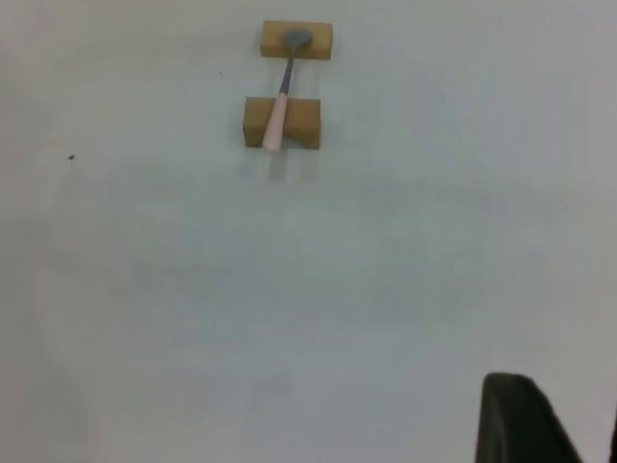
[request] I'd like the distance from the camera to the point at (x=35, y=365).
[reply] About 47.5 centimetres
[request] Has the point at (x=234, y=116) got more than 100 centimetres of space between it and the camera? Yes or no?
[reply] No
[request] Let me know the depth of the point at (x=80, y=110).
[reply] About 57.3 centimetres
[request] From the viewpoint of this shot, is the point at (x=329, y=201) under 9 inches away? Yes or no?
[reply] No
